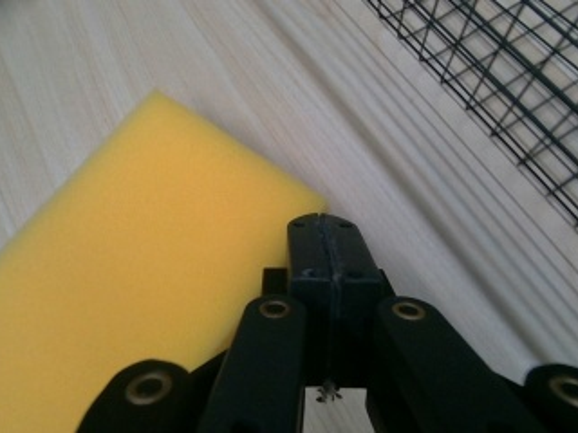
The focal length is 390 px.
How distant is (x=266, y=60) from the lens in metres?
0.160

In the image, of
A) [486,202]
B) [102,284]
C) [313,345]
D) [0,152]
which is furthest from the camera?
[0,152]

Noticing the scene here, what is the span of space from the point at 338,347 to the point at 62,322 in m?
0.077

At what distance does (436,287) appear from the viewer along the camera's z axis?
0.125 meters

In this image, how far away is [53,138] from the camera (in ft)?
0.527

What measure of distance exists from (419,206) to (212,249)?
0.233 feet

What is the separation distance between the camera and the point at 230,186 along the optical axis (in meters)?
0.133

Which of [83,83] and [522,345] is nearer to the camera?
[522,345]

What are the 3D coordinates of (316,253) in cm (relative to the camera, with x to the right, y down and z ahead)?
(0.6, 0.8, 8.4)

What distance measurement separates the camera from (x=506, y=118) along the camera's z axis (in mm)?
141

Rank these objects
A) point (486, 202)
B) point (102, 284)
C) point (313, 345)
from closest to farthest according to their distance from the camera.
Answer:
point (313, 345) → point (102, 284) → point (486, 202)

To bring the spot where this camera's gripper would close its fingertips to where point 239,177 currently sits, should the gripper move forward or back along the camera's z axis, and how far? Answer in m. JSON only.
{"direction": "forward", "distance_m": 0.021}

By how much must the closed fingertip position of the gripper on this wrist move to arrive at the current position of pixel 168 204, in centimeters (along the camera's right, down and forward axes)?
(-4.8, -1.1, 2.3)

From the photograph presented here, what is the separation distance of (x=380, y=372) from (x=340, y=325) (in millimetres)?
11

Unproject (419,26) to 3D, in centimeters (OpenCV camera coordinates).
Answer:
(5.2, -7.6, 15.7)

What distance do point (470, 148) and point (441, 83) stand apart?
28 millimetres

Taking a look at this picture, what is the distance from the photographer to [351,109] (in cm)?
14.9

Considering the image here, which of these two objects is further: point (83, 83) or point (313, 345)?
point (83, 83)

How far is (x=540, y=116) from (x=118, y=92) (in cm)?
16.4

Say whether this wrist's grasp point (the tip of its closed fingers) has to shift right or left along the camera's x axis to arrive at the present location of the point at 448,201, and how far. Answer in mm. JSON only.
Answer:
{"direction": "right", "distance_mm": 48}

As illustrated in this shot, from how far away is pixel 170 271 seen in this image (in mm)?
111

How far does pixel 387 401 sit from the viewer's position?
0.066m

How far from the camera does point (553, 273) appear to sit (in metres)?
0.123

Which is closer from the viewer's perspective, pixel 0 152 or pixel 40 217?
pixel 40 217

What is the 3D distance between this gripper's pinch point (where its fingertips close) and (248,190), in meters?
0.027

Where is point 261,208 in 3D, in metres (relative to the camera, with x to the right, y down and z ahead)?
(-0.008, -0.002, 0.116)
